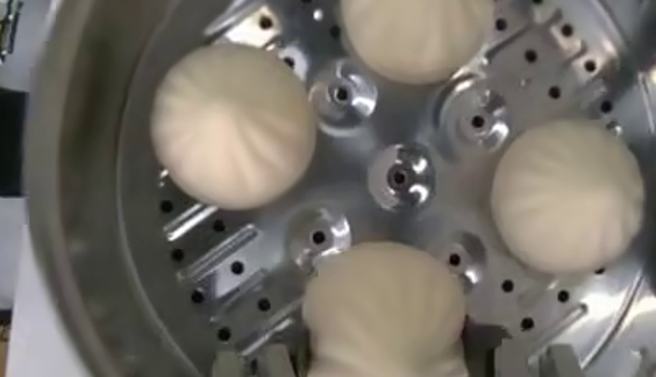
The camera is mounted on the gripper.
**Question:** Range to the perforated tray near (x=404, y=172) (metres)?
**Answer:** 0.279 metres

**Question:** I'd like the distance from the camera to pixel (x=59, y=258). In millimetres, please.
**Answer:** 209 millimetres

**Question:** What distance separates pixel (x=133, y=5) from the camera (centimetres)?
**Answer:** 25.2 centimetres

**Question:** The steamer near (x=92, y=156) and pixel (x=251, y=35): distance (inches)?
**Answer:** 3.9 inches

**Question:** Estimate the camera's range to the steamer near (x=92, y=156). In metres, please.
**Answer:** 0.251 metres

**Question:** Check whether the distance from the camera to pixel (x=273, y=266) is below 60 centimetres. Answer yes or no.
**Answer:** yes

